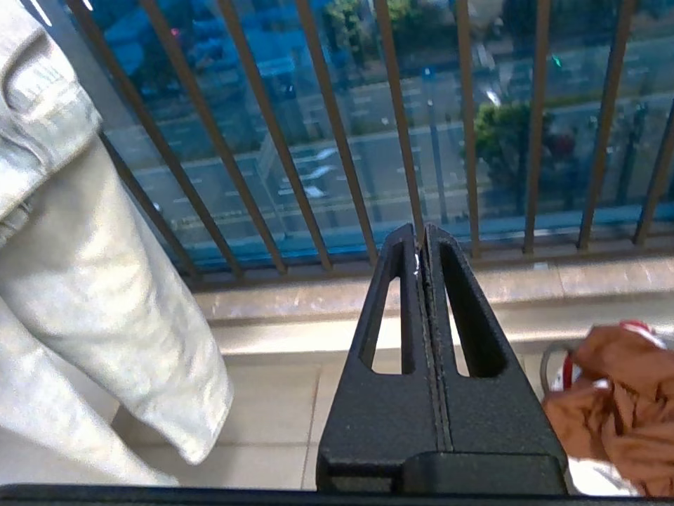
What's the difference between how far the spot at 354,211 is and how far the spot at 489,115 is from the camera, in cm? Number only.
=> 24.1
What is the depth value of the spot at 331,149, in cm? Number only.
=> 100.8
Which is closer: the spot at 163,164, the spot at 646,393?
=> spot at 646,393
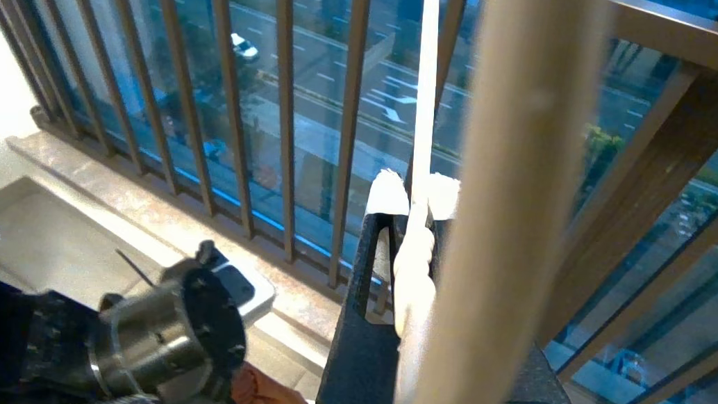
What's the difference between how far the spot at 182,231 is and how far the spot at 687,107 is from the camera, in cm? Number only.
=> 76.8
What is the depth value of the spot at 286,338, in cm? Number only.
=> 120.5
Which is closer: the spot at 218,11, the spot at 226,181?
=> spot at 218,11
